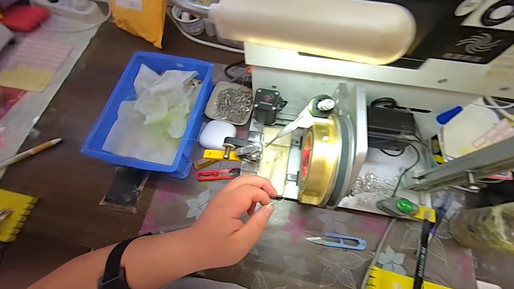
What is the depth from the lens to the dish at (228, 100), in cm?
48.7
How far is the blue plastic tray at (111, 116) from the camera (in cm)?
45.4
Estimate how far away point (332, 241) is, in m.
0.378
